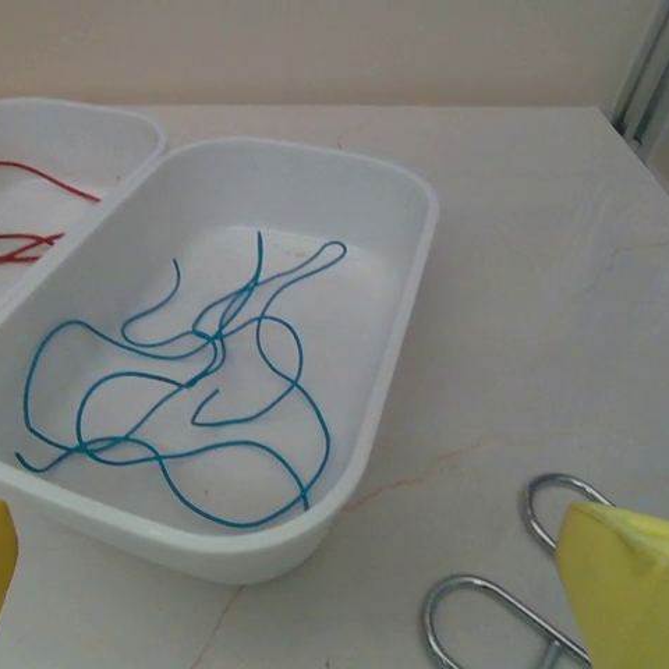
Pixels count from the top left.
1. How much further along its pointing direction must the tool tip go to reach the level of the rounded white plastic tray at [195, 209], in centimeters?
27.7 cm.
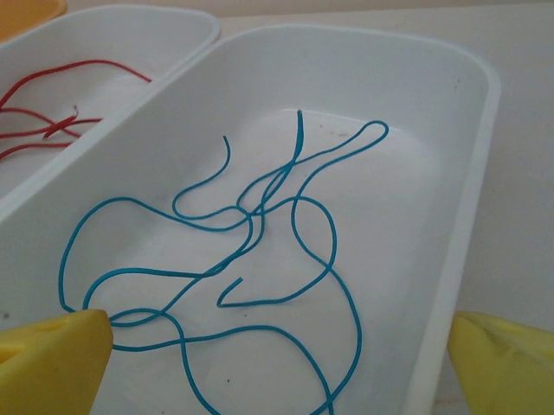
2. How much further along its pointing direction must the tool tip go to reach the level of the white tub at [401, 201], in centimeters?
10.8 cm.
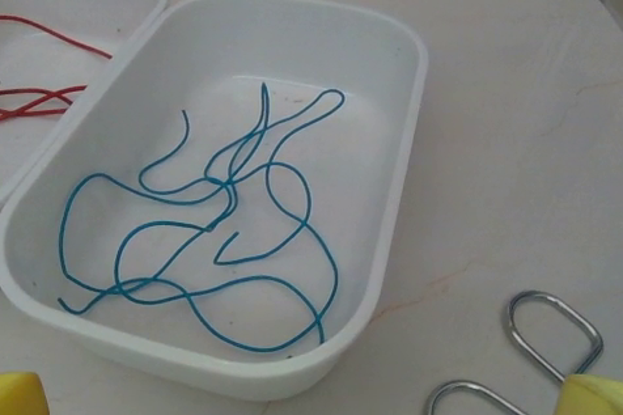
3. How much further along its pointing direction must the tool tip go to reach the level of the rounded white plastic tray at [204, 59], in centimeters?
29.0 cm.
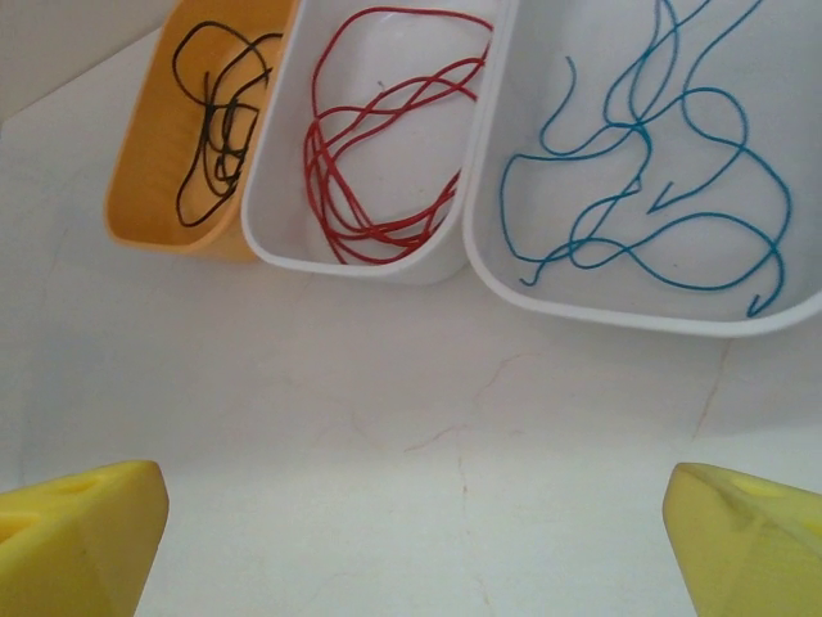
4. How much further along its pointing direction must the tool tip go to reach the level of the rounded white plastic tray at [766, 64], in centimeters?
22.8 cm.
